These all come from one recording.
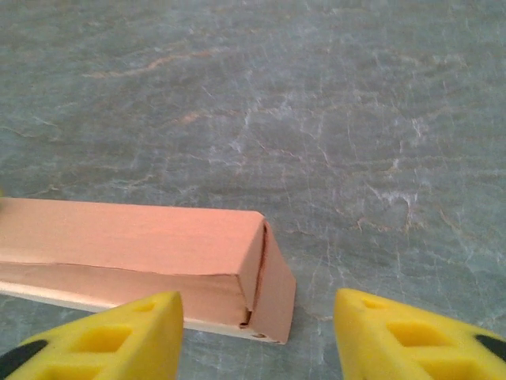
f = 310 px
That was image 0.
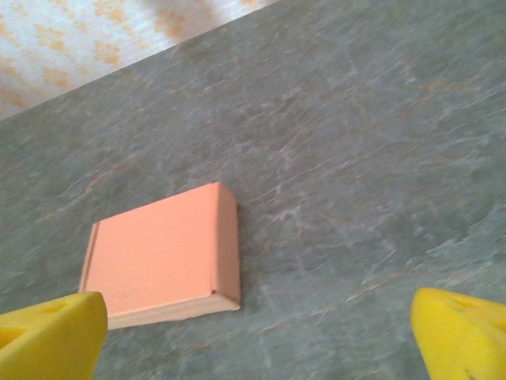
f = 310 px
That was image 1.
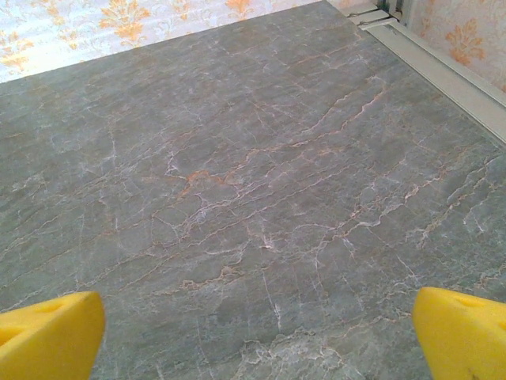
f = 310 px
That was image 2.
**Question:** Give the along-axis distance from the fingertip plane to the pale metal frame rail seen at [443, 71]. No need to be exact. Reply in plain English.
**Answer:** Depth-wise, along the approach, the pale metal frame rail seen at [443, 71] lies in front of the fingers by 238 millimeters.

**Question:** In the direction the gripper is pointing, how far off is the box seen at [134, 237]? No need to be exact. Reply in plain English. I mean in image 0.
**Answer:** The box seen at [134, 237] lies ahead of the gripper tips, along the gripper axis, by 34 millimeters.

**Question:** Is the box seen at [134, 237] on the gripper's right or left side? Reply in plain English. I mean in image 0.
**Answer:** For alignment with the box seen at [134, 237], the direction of travel is left.

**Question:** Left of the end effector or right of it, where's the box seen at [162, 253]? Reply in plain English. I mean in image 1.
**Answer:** Relative to the gripper, the box seen at [162, 253] is on the left.

